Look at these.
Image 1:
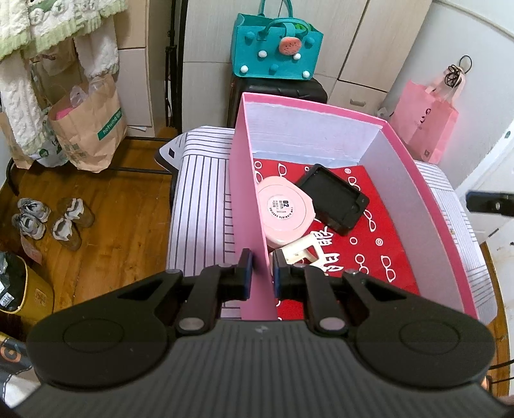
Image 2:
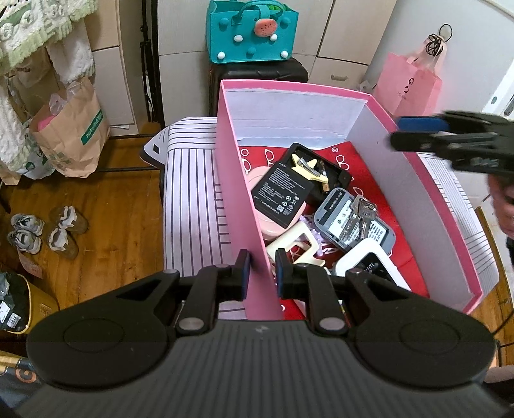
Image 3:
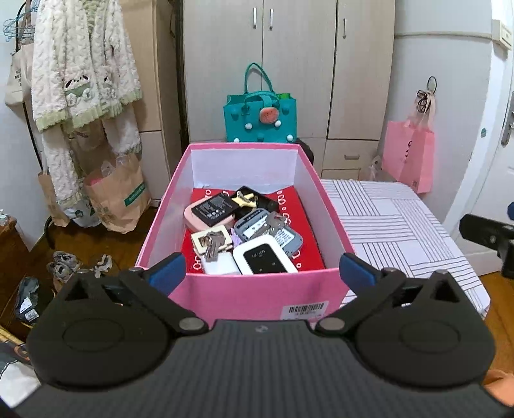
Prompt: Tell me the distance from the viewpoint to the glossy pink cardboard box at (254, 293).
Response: About 20.3 cm

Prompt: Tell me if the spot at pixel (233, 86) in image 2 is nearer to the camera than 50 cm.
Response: Yes

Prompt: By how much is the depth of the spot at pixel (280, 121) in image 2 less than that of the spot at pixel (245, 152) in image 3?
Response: 14.1 cm

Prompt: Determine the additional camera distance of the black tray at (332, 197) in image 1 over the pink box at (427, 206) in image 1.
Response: About 6.1 cm

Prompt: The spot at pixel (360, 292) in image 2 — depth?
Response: About 7.6 cm

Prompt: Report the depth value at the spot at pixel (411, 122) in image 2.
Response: About 21.4 cm

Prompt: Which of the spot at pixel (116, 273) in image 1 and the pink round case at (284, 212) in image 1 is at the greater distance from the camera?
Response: The spot at pixel (116, 273) in image 1

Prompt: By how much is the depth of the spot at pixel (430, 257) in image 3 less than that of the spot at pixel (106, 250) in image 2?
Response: 48.4 cm

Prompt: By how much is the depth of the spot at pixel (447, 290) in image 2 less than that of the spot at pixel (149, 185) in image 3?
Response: 119.9 cm

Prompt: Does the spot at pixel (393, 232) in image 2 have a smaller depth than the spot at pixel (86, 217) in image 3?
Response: Yes

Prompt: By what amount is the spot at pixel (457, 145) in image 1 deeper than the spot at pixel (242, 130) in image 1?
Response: About 48.0 cm

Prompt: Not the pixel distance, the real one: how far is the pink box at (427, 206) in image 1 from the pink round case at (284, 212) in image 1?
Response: About 16.9 cm

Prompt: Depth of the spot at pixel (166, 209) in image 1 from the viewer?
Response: About 99.6 cm

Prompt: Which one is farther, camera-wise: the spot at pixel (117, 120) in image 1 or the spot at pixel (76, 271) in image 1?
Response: The spot at pixel (117, 120) in image 1

